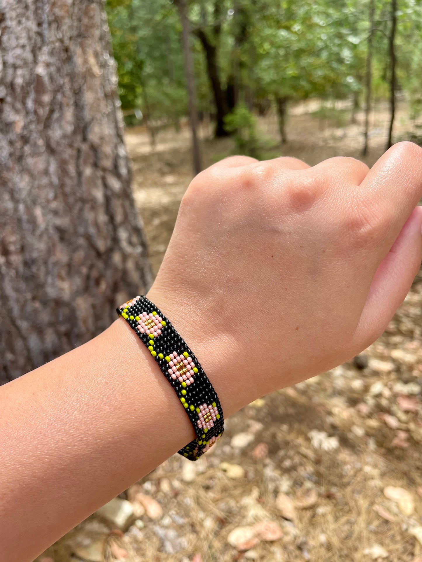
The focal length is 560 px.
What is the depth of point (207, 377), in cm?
19.1
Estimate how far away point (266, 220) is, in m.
0.19
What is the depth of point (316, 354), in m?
0.20
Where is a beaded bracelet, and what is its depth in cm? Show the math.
Location: (178, 372)
Opposite edges: (137, 296), (215, 441)
Apparent span = √((215 - 137)² + (441 - 296)²) = 165 px
True span ≈ 5.6 cm
Depth = focal length · true span / apparent span = 560 · 5.6 / 165 = 19.0 cm
